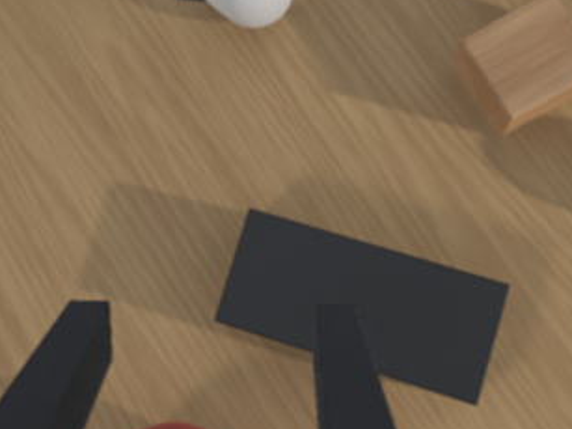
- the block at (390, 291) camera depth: 36.1 cm
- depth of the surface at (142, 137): 41.6 cm
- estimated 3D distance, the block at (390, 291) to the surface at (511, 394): 7.8 cm
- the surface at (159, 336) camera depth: 40.2 cm
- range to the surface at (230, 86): 41.4 cm
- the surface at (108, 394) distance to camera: 40.1 cm
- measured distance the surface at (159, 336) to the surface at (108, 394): 3.7 cm
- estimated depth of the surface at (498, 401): 38.0 cm
